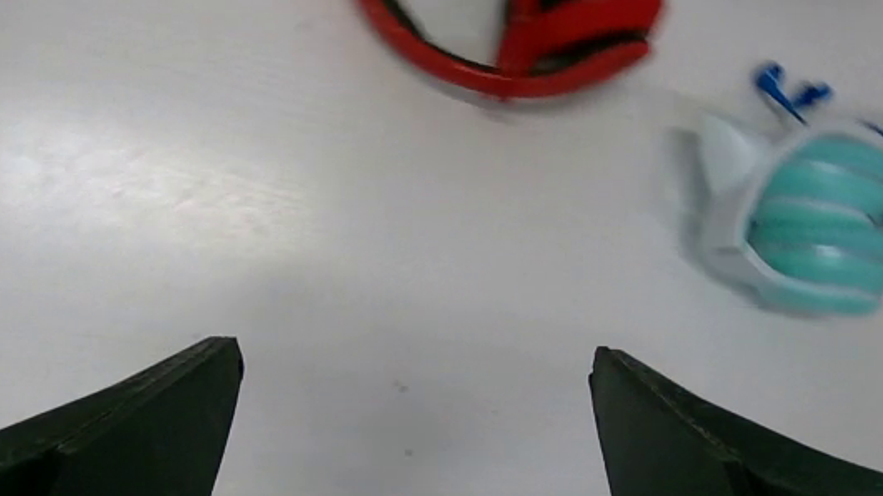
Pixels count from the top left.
What's the approach distance from the fingertips to the red-and-black headphones, in inches? Answer: around 9.0 inches
To get my fingers lined up with the red-and-black headphones, which way and how far do I move sideways, in inches? Answer: 3.0 inches to the right
